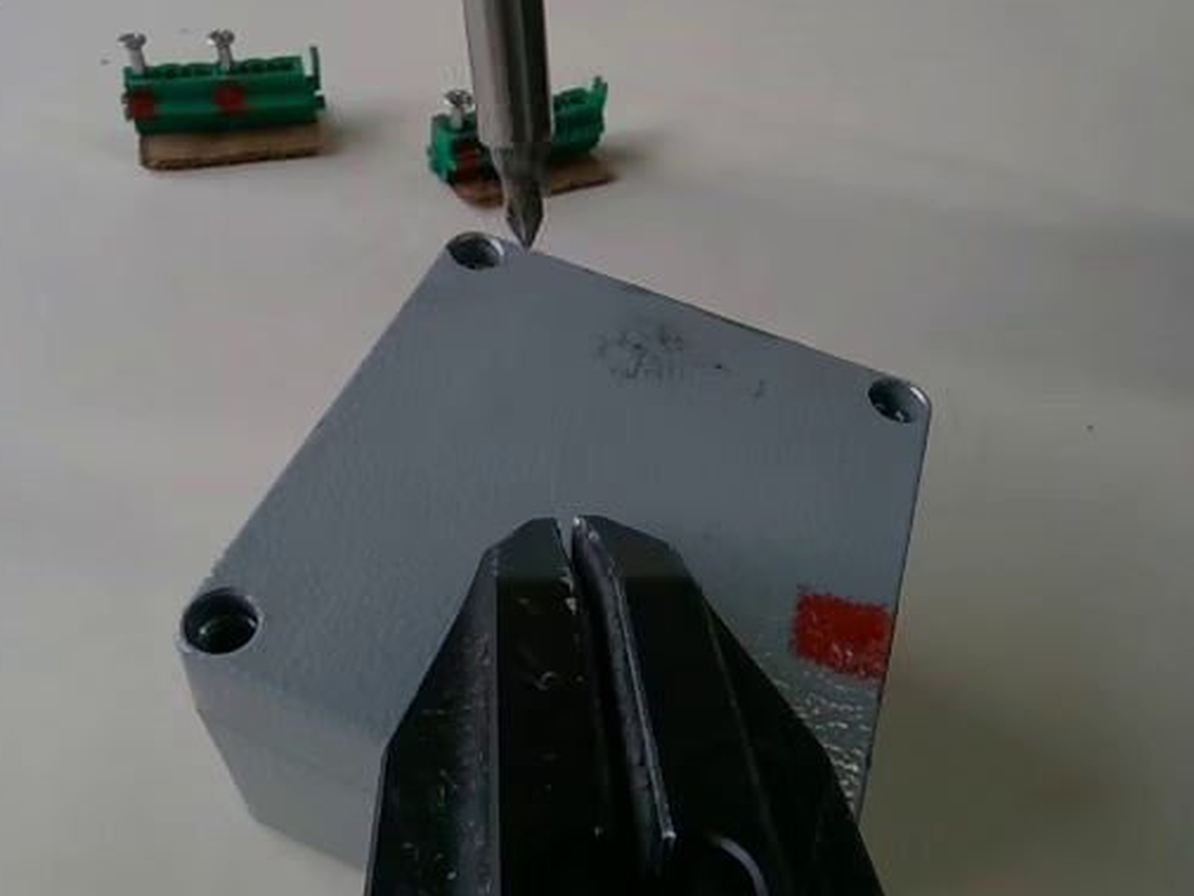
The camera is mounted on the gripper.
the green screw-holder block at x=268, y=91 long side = 5 centimeters
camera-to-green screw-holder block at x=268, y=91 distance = 23 centimeters
